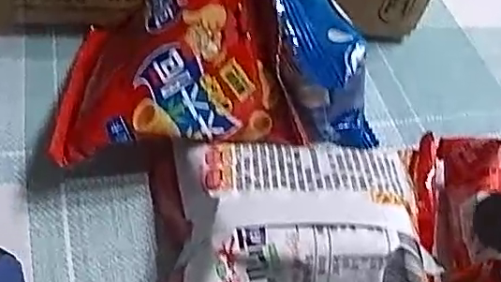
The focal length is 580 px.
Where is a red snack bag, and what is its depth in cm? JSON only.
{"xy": [167, 72], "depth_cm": 21.5}
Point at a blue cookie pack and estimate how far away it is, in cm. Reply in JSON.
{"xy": [321, 63], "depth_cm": 23.5}
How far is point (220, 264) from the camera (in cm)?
18.4
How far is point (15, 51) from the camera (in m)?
0.282
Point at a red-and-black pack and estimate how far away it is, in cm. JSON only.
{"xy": [455, 185], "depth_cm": 26.4}
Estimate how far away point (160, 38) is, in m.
0.215
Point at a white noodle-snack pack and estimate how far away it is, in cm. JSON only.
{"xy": [307, 259], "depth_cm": 18.6}
